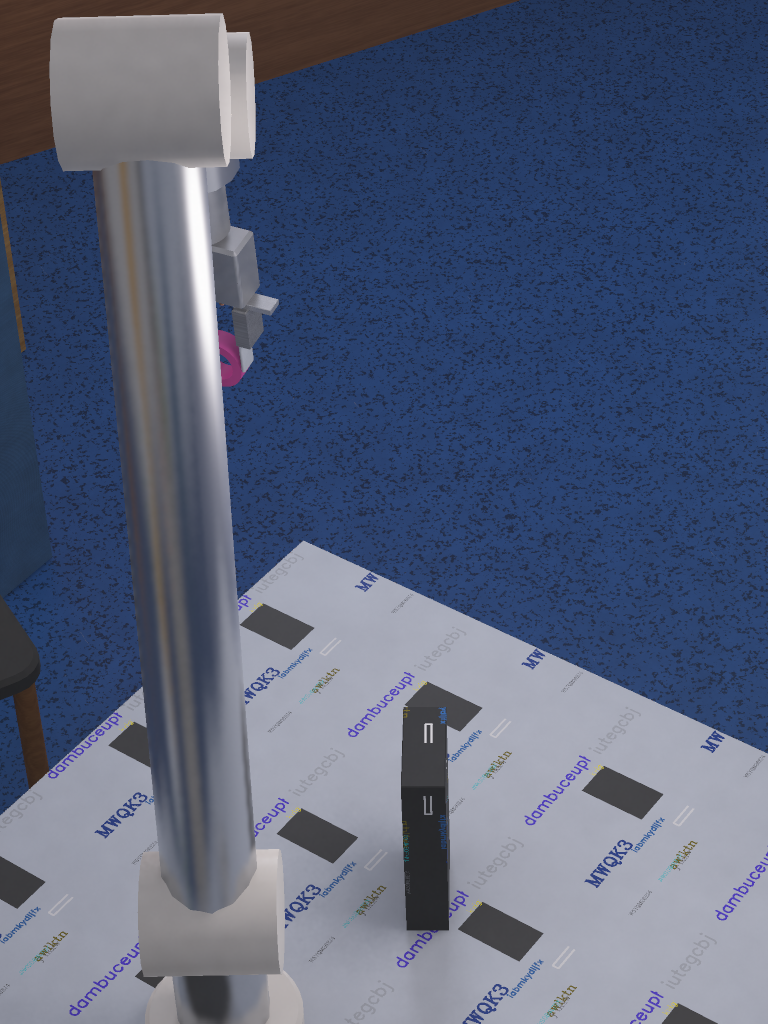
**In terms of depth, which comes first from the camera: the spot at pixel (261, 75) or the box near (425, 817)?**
the box near (425, 817)

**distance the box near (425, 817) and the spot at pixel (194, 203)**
2 feet

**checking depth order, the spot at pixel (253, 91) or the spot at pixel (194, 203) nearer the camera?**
the spot at pixel (194, 203)

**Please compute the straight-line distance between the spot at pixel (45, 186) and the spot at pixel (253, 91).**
9 feet

